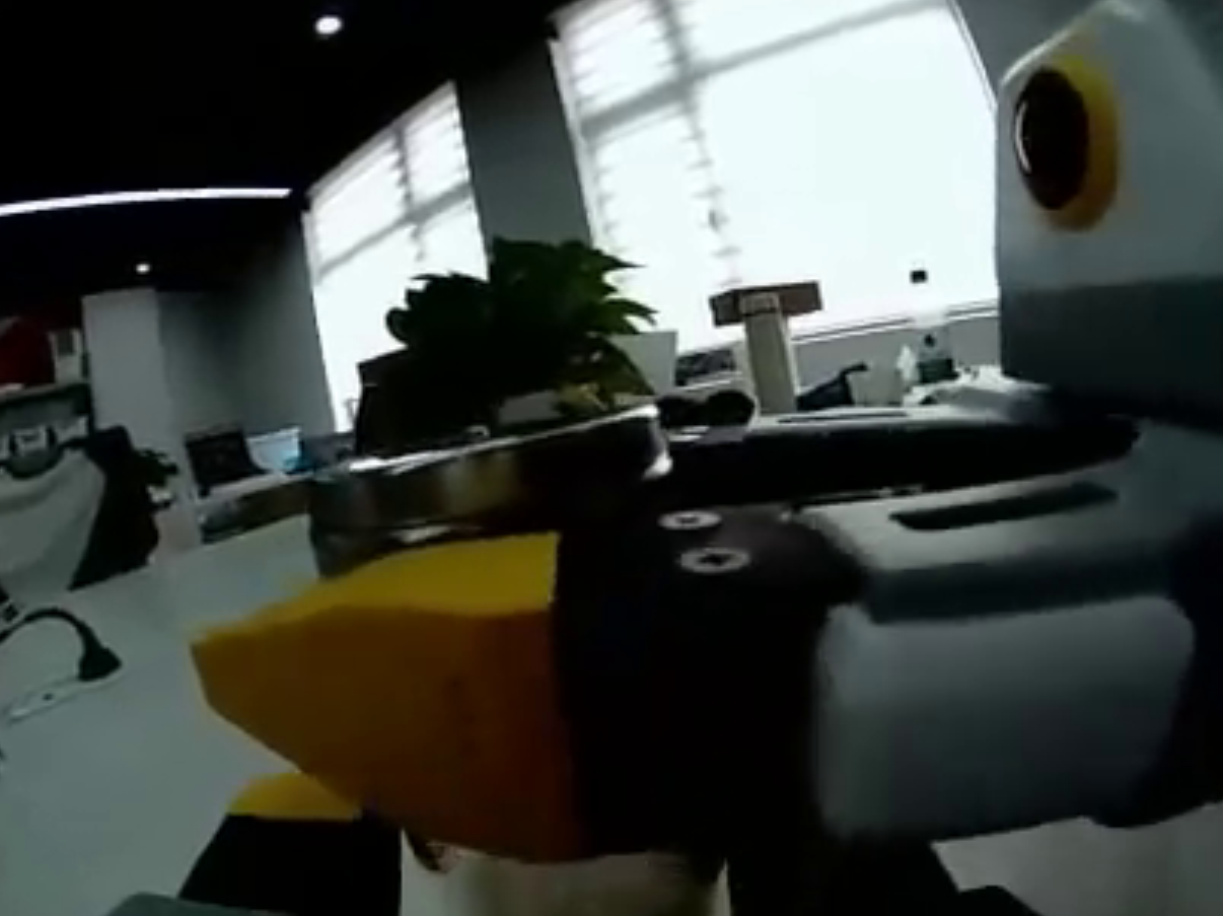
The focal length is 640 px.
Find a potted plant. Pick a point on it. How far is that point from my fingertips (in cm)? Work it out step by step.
Where the fingertips would meet: at (557, 724), depth ≈ 12.4 cm
Potted plant: at (509, 345), depth ≈ 87.5 cm
Forward = object depth - fingertip depth = 87.5 - 12.4 = 75.1 cm
Right of the fingertips ≈ -8.2 cm
Down from the fingertips ≈ -23.3 cm
Straight-line distance = √(forward² + right² + down²) = √(75.1² + (-8.2)² + (-23.3)²) = 79.1 cm
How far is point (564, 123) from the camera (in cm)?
255.8
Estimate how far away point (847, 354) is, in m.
2.120
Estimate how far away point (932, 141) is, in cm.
174.4
